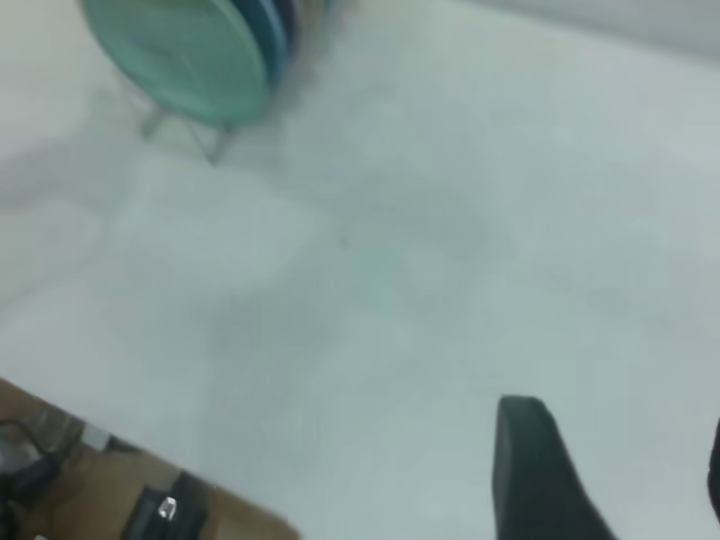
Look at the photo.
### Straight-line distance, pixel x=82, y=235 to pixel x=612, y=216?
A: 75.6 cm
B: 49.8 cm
B

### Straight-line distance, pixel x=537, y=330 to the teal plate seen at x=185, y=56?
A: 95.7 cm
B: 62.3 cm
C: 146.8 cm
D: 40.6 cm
D

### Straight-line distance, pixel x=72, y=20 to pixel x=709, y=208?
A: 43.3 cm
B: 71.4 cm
B

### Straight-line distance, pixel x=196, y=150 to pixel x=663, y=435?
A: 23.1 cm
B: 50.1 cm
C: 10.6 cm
B

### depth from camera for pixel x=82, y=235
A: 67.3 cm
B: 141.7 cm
A

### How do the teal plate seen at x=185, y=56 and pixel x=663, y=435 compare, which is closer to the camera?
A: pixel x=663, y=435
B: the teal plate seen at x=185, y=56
A

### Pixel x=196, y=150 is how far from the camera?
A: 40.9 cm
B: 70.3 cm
B

